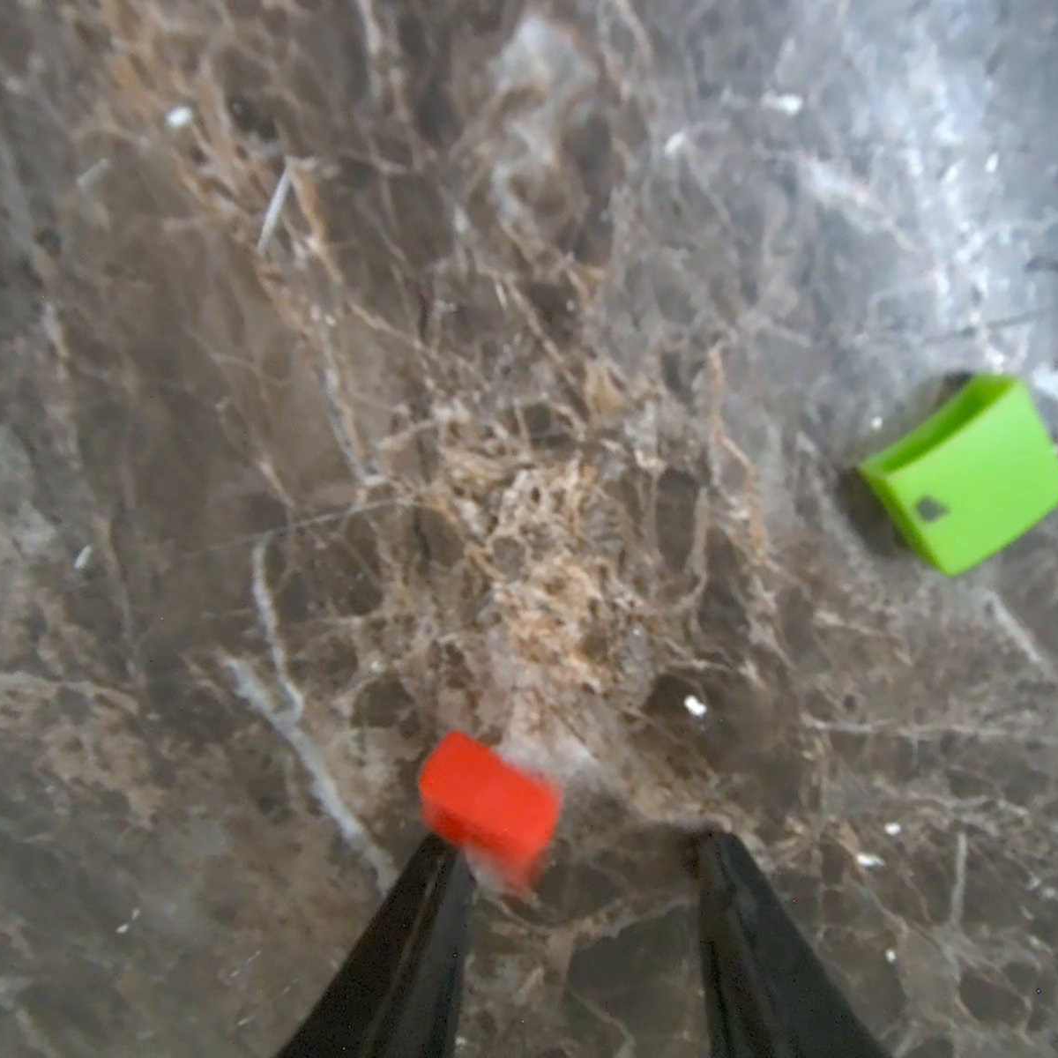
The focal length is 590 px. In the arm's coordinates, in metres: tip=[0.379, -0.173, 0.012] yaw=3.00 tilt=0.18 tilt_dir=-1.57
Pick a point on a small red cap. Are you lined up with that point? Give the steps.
Small red cap: at (490, 806)
Going straight down, the gripper lands at: (580, 857)
Offset right in the image ≈ -0.012 m
Offset up in the image ≈ 0.014 m
Image right, in the arm's axes = (cos(yaw), sin(yaw)) = (cos(3.00), sin(3.00)) = (-0.990, 0.141)
Image up, in the arm's axes = (-sin(yaw), cos(yaw)) = (-0.141, -0.990)
Move = offset right × image right + offset up × image up = -0.012 × (-0.990, 0.141) + 0.014 × (-0.141, -0.990) = (0.010, -0.016) m
Target = tip + move = (0.379, -0.173) + (0.010, -0.016) = (0.389, -0.189) m
Distance to move = √(0.010² + (-0.016)²) = 0.019 m
Lined up (within 0.02 m)? 0.019 < 0.02, so yes
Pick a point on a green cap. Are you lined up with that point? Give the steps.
Green cap: at (972, 479)
Going straight down, the gripper lands at: (580, 857)
Offset right in the image ≈ 0.049 m
Offset up in the image ≈ 0.061 m
Image right, in the arm's axes = (cos(yaw), sin(yaw)) = (cos(3.00), sin(3.00)) = (-0.990, 0.141)
Image up, in the arm's axes = (-sin(yaw), cos(yaw)) = (-0.141, -0.990)
Move = offset right × image right + offset up × image up = 0.049 × (-0.990, 0.141) + 0.061 × (-0.141, -0.990) = (-0.057, -0.053) m
Target = tip + move = (0.379, -0.173) + (-0.057, -0.053) = (0.322, -0.226) m
Distance to move = √((-0.057)² + (-0.053)²) = 0.078 m
Lined up (within 0.02 m)? 0.078 ≥ 0.02, so no
